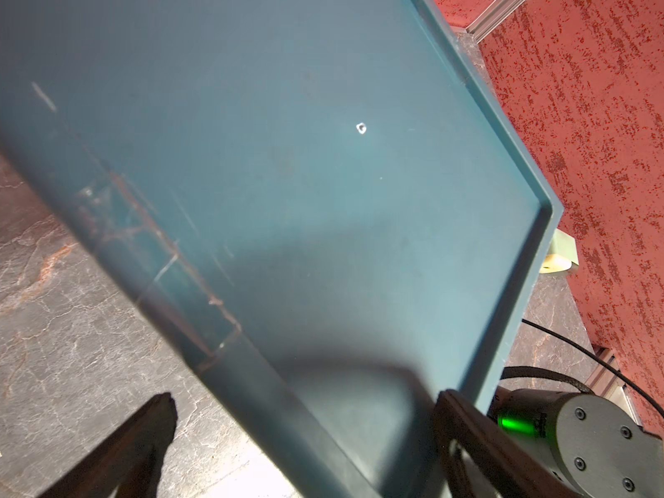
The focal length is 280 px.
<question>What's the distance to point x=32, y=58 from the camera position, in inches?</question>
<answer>Roughly 2.3 inches from the viewpoint.</answer>
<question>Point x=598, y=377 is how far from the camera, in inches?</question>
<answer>24.8 inches from the camera.</answer>
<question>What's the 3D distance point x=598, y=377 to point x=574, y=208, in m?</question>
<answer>0.333 meters</answer>
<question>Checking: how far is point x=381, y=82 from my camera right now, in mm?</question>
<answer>Approximately 134 millimeters.</answer>
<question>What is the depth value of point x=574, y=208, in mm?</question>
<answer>About 670 millimeters.</answer>
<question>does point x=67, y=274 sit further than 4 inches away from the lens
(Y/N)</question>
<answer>Y</answer>
